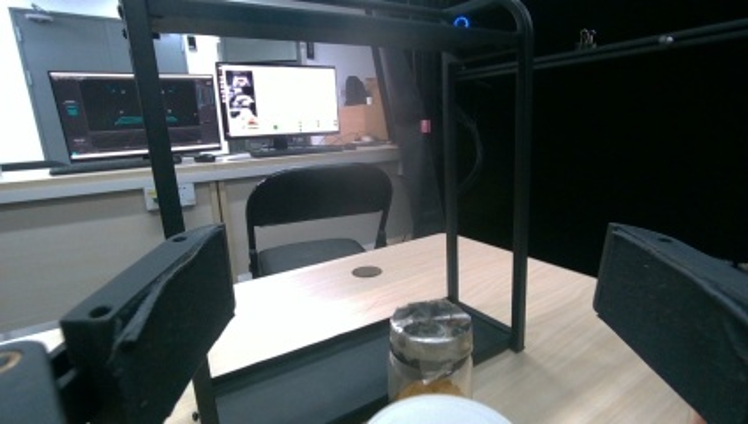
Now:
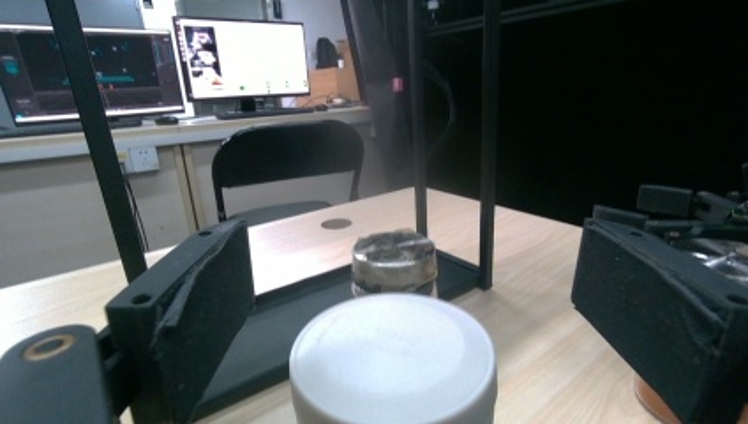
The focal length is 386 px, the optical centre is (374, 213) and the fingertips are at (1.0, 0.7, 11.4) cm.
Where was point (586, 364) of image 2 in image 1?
out of view
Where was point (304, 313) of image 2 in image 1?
[338, 371]
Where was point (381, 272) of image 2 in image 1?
[420, 348]
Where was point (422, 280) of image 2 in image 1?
[459, 355]
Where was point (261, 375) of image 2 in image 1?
out of view
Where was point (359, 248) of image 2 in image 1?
[397, 318]
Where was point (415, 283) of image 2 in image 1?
[452, 359]
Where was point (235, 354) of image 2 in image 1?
[271, 414]
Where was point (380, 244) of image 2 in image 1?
[417, 316]
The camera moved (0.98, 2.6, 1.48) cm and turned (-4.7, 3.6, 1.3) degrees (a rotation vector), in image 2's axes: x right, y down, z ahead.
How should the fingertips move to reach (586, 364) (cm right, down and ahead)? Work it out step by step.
Match in image 1: out of view, so can't triangulate
Estimated depth ~ 27.5 cm
Right of the camera ~ 15.3 cm
Down from the camera ~ 10.9 cm
Offset = (right, down, depth) - fingertips = (15.3, 10.9, 27.5) - (1.0, 0.7, 11.4) = (14.3, 10.2, 16.1) cm
Between the fingers? no
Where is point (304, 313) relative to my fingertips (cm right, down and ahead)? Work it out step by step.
Match in image 1: (338, 371)
Lens distortion: small
Without the rotation = (338, 371) rotated by (4.7, -3.6, -1.3) degrees = (318, 337)
Disparity in y = 337 - 313 = 24 px
Pixels from centre = 337 - 213 = 124 px
Depth = (focal length * move down - pixels from centre * move ahead) / disparity = (386 * 2.6 - 124 * 1.48) / 24 = (1003.6 - 183.52) / 24 = 820.08 / 24 = 34.2 cm
Right of the camera = (x - centre x) * depth / focal length = (304 - 374) * 34.2 / 386 = -6.2 cm
Down from the camera = (y - centre y) * depth / focal length = (313 - 213) * 34.2 / 386 = 8.9 cm
Offset = (right, down, depth) - fingertips = (-6.2, 8.9, 34.2) - (1.0, 0.7, 11.4) = (-7.2, 8.2, 22.8) cm
Between the fingers? no
